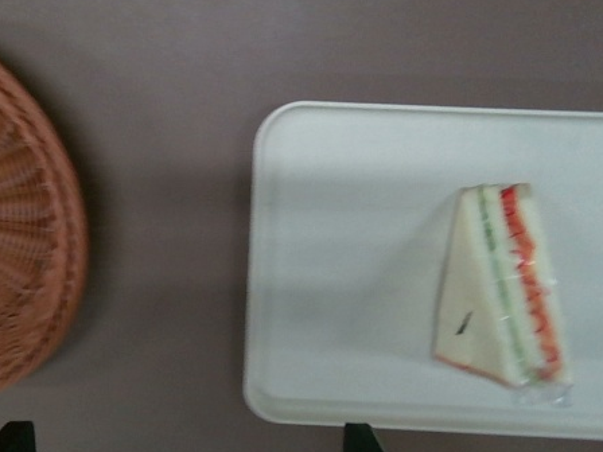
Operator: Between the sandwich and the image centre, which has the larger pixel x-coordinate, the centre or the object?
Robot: The object
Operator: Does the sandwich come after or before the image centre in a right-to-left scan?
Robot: Before
